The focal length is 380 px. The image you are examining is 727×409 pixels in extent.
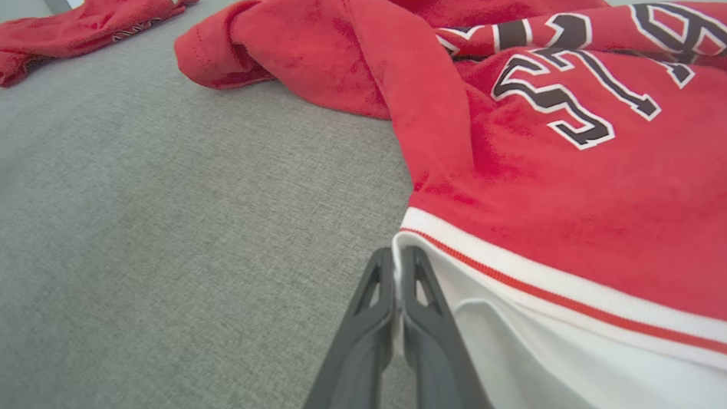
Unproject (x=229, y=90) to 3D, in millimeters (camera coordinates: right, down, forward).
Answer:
(-84, -71, 259)

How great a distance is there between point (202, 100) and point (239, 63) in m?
0.039

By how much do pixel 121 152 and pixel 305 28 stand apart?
12.9cm

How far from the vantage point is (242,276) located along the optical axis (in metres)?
0.157

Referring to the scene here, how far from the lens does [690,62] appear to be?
0.582 feet

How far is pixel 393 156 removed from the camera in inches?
7.20

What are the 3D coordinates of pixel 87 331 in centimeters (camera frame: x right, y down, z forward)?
(-11.4, 5.2, 16.2)

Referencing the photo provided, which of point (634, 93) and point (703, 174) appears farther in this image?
point (634, 93)

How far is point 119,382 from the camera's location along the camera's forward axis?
0.142 meters

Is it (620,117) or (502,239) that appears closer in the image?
(502,239)

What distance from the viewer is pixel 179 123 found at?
245 mm

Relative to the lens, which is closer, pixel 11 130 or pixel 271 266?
pixel 271 266

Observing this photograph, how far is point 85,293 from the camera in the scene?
17.5 centimetres

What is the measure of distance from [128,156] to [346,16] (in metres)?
0.146

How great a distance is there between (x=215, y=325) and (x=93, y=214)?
0.111m

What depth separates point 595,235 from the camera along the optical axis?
0.123m

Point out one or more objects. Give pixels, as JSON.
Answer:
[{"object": "white hem band", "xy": [622, 308]}]

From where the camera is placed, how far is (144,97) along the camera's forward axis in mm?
282
